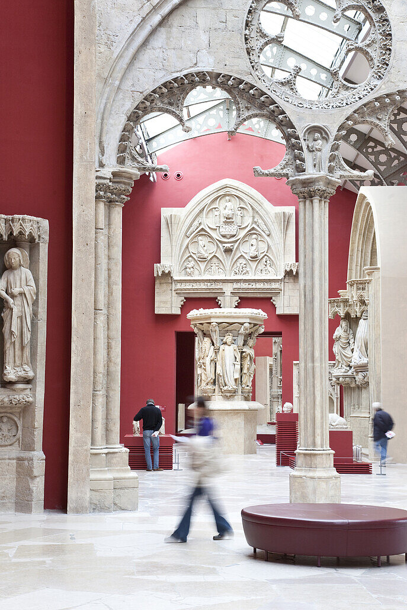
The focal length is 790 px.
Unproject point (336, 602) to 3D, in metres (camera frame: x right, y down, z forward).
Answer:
(0.76, 1.70, 4.48)

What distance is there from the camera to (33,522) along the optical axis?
761 cm

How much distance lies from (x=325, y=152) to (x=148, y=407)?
21.2ft

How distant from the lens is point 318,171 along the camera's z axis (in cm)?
946

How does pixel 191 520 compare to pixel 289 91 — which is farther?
pixel 289 91

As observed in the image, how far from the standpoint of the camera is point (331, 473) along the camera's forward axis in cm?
891

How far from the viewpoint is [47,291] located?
28.1ft

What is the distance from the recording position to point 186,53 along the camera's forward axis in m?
9.26

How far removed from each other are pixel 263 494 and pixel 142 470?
4.84 m

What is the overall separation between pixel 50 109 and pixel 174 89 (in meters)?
1.53

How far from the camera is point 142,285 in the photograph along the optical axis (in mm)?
22092

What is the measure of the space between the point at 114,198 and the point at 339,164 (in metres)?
2.78

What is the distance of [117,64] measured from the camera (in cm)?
893

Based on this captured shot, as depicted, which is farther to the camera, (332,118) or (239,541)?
(332,118)

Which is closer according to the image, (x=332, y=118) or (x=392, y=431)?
(x=332, y=118)

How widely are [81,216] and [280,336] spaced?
51.7 ft

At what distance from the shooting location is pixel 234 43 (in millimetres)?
9333

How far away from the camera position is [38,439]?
827cm

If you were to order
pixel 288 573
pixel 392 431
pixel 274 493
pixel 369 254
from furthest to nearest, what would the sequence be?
1. pixel 369 254
2. pixel 392 431
3. pixel 274 493
4. pixel 288 573

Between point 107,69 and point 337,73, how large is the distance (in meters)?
2.82

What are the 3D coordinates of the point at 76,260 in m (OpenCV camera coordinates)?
(-1.38, -0.48, 8.50)

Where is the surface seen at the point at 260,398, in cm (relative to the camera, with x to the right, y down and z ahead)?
(240, 392, 3284)

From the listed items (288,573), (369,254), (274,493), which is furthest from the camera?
(369,254)
